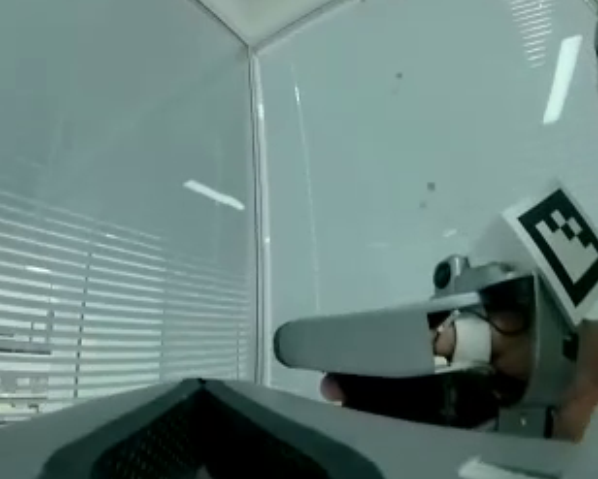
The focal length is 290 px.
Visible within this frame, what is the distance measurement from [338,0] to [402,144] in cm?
67.7

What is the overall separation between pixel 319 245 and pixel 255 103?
61.2cm

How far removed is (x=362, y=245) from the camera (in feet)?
2.614

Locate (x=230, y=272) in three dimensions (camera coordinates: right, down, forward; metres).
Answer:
(-0.185, 0.092, 0.786)

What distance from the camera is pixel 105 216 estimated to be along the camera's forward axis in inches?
18.43

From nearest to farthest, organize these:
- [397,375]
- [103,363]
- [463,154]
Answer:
[397,375]
[103,363]
[463,154]

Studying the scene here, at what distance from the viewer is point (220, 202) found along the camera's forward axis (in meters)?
0.804

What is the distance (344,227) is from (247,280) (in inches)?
12.35

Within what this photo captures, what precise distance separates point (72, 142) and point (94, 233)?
0.186m

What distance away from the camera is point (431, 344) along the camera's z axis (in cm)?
12.4

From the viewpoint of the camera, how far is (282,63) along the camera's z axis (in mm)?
1048

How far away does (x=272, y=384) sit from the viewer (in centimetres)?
81.3

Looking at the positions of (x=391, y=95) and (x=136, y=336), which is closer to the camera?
(x=136, y=336)

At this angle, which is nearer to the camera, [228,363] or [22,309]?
[22,309]

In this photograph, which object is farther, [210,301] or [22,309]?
[210,301]

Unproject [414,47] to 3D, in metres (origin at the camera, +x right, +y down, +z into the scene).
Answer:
(0.378, -0.565, 0.818)

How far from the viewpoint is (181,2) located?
2.767 feet

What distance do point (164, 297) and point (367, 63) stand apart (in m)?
0.910

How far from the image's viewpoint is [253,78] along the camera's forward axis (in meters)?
1.092

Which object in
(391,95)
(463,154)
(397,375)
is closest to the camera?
(397,375)

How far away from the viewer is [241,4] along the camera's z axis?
1.168 metres

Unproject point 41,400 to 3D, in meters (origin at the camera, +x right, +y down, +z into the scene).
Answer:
(-0.366, 0.254, 0.292)

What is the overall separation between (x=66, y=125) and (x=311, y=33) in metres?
0.955
